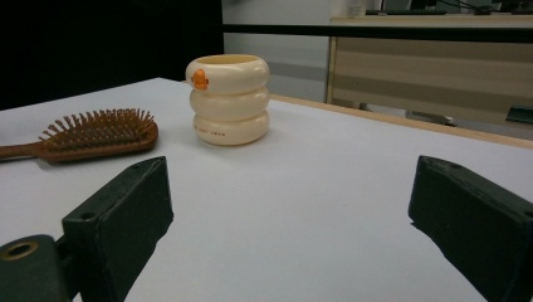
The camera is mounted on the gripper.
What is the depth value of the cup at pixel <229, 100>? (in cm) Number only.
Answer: 31.9
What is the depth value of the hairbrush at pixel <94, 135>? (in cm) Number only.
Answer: 32.9
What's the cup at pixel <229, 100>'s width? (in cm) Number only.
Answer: 9.7
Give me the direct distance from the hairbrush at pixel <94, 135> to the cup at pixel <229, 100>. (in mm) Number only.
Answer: 170
